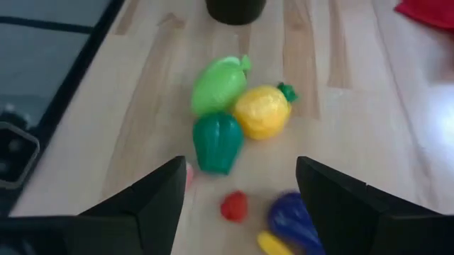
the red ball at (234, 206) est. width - 0.022 metres
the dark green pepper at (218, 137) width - 0.042 metres
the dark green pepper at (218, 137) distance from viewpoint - 0.192 metres
